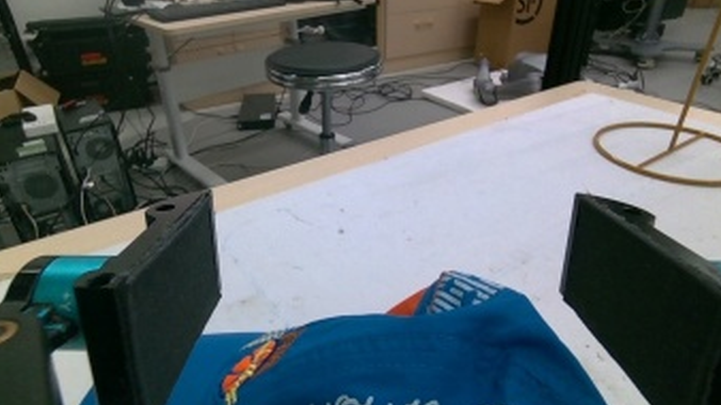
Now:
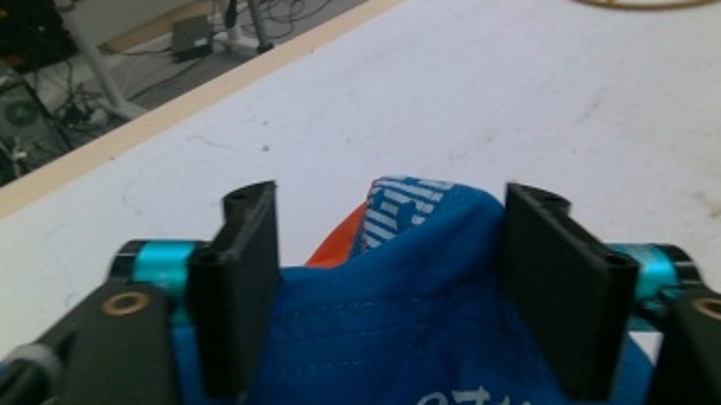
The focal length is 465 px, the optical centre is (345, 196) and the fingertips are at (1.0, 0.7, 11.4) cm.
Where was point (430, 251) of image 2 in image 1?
[493, 316]
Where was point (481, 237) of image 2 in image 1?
[529, 318]
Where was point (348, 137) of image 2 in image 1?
[410, 236]
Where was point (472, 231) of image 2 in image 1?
[522, 312]
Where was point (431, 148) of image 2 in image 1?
[476, 258]
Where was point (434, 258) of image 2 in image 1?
[496, 321]
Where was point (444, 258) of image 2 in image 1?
[504, 323]
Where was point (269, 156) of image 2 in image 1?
[344, 238]
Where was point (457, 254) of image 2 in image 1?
[513, 322]
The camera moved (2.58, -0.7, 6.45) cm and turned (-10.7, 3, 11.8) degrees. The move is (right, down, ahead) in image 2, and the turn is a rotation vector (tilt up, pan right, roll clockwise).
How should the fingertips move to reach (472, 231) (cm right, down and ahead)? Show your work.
In image 1: (522, 312)
Lens distortion: too large to triangulate
Depth by eye ≈ 10.8 cm
Right of the camera = (x − centre x) × depth ÷ focal length = (472 − 345) × 10.8 ÷ 465 = 2.9 cm
Down from the camera = (y − centre y) × depth ÷ focal length = (231 − 196) × 10.8 ÷ 465 = 0.8 cm
From the fingertips = (right, down, depth) − fingertips = (2.9, 0.8, 10.8) − (1.0, 0.7, 11.4) = (1.9, 0.1, -0.6) cm
Between the fingers? yes
